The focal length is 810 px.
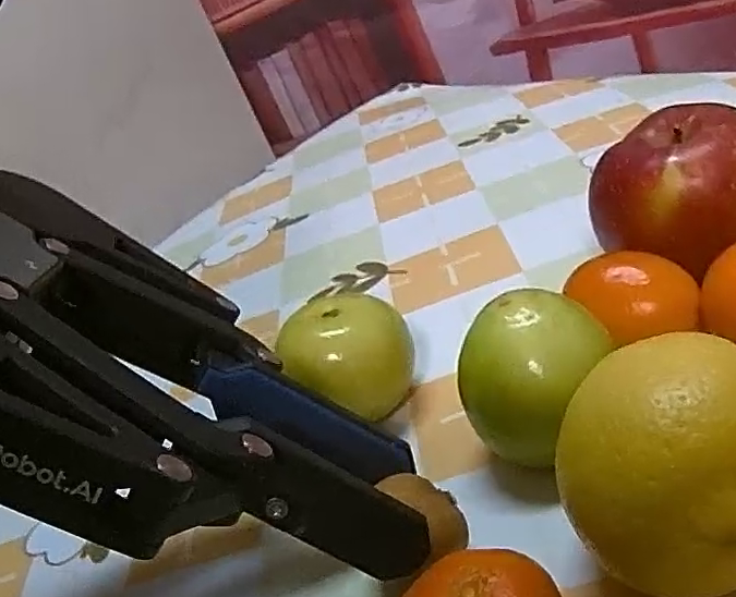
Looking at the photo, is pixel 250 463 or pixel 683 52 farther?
pixel 683 52

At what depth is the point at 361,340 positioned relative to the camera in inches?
10.04

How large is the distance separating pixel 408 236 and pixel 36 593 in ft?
0.777

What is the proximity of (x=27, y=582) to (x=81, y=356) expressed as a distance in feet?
0.588

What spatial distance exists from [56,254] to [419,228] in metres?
0.240

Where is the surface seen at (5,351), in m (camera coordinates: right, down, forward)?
(-0.065, 0.007, 0.136)

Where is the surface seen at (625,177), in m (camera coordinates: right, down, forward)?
(0.080, -0.040, 0.248)

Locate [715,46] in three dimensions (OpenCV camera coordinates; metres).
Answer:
(0.390, -0.308, 0.859)

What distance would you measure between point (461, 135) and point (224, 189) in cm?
80.8

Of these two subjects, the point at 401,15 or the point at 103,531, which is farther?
the point at 401,15

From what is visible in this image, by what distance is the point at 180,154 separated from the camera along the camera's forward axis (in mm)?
1241

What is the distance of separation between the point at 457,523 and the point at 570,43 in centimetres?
79.0

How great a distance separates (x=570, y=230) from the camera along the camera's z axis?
0.340m

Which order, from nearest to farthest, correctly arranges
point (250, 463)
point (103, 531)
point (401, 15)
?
point (103, 531), point (250, 463), point (401, 15)

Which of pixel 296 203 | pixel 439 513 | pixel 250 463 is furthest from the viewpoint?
pixel 296 203

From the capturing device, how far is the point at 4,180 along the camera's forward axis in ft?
0.702

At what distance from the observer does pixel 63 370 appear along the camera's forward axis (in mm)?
148

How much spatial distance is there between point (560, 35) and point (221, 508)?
2.722 ft

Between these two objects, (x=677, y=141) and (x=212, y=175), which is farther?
(x=212, y=175)

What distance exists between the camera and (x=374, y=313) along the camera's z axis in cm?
26.3

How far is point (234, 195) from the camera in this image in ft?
1.973

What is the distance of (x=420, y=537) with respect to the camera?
175 mm

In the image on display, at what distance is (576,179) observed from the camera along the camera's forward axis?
0.385 metres
